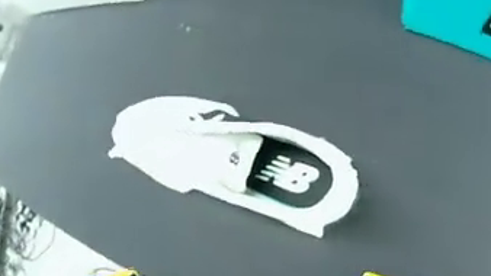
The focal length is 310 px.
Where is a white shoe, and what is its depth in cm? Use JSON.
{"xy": [270, 169], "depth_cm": 31.8}
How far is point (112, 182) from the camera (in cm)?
40.4
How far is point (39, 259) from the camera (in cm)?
137.0
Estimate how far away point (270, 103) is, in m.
0.36
